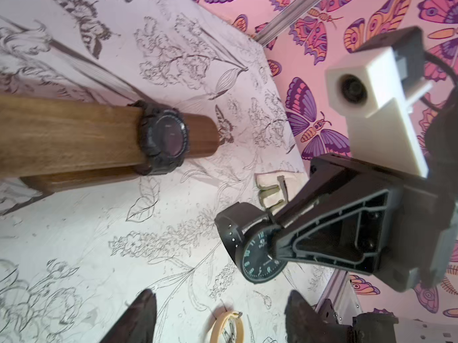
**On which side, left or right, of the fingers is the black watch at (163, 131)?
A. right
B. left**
B. left

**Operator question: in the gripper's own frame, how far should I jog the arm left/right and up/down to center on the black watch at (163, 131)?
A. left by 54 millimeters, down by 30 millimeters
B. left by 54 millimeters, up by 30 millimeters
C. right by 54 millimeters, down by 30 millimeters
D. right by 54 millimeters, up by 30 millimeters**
B. left by 54 millimeters, up by 30 millimeters

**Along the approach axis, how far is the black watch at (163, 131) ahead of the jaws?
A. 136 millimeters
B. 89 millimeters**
A. 136 millimeters

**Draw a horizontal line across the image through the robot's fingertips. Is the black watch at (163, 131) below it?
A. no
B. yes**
A. no

